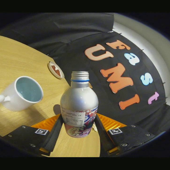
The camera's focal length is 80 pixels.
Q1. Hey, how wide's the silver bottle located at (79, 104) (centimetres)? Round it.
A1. roughly 6 cm

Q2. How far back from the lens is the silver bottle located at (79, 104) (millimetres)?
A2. Roughly 106 mm.

